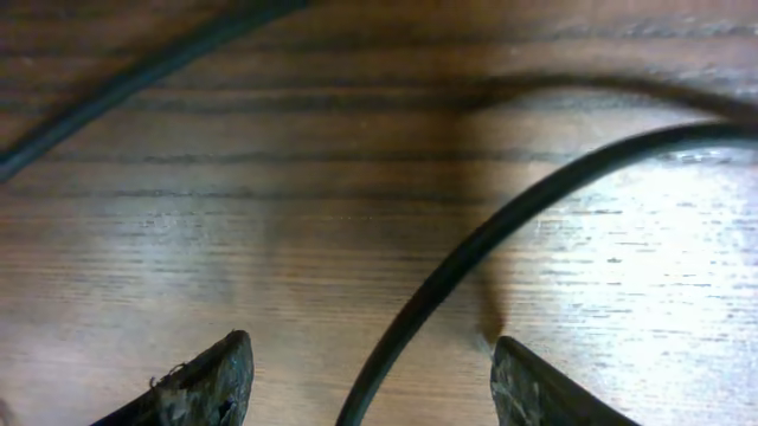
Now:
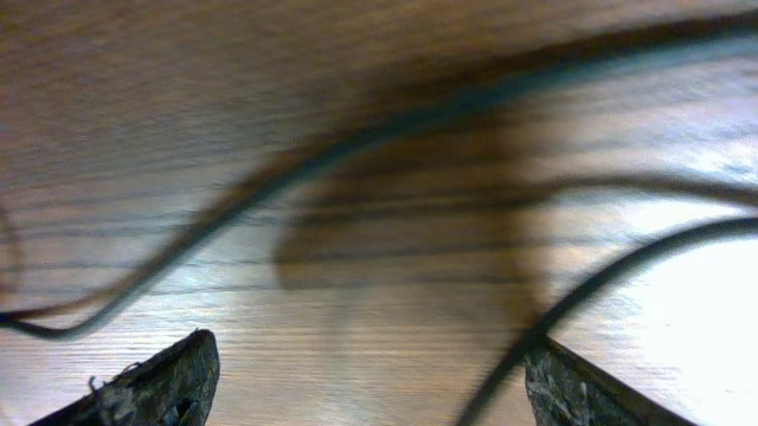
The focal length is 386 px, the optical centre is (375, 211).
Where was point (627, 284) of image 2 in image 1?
[582, 212]
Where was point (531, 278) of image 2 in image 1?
[480, 200]
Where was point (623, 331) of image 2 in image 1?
[570, 267]
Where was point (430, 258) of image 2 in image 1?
[372, 166]
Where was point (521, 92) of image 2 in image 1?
out of view
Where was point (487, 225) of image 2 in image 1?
[440, 128]
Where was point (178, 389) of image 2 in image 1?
on the gripper
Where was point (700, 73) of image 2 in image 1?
out of view
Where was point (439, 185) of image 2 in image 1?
[390, 71]
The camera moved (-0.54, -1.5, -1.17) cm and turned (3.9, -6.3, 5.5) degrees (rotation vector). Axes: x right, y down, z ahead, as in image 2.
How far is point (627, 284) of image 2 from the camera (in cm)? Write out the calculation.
Match in image 1: (582, 212)
Lens distortion: small
Corrected for the turn = (582, 212) rotated by (-3.9, 6.3, -5.5) degrees = (641, 216)
Parallax in y = 216 - 284 = -68 px
Pixels from centre = 216 - 211 = 5 px
Depth = (focal length × move down - pixels from centre × move ahead) / parallax = (386 × (-1.5) - 5 × (-1.17)) / (-68) = (-579 - (-5.85)) / (-68) = -573.15 / (-68) = 8.4 cm
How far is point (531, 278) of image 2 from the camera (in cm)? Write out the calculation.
Match in image 1: (480, 200)
Lens distortion: small
Corrected for the turn = (480, 200) rotated by (-3.9, 6.3, -5.5) degrees = (527, 214)
Parallax in y = 214 - 278 = -64 px
Pixels from centre = 214 - 211 = 3 px
Depth = (focal length × move down - pixels from centre × move ahead) / parallax = (386 × (-1.5) - 3 × (-1.17)) / (-64) = (-579 - (-3.51)) / (-64) = -575.49 / (-64) = 9.0 cm
